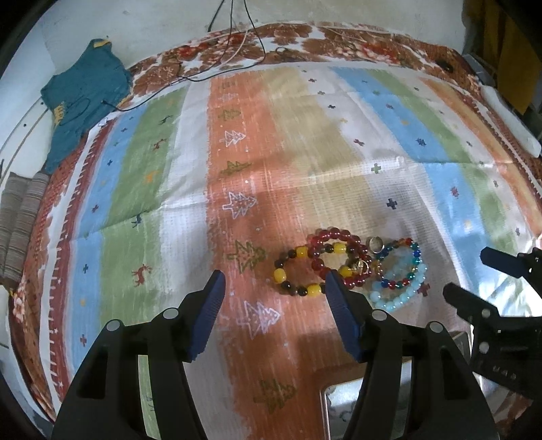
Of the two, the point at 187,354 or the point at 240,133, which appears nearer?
the point at 187,354

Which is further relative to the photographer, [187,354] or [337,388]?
[337,388]

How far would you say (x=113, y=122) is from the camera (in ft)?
1.325

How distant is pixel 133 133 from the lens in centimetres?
35.7

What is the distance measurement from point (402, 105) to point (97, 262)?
0.658 m

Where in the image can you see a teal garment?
[81,101]

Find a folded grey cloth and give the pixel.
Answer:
[20,219]

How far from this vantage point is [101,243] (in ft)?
0.777

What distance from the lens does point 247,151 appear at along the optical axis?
0.295 meters

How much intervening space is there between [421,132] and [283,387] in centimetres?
46.2

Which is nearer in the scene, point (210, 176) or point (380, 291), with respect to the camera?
point (380, 291)

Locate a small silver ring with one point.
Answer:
(377, 243)

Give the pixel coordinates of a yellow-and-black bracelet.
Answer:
[298,271]

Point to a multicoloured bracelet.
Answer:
(403,264)

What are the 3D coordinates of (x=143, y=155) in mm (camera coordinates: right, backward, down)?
(-244, -315, -126)

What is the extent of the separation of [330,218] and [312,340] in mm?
137

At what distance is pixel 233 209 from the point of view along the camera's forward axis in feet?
0.819

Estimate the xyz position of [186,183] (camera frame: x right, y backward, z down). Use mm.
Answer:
(-124, -272, -56)

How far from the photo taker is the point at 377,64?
470 mm

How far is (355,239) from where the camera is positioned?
0.221 metres

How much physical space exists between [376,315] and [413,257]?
17.5 centimetres

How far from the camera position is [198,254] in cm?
22.3
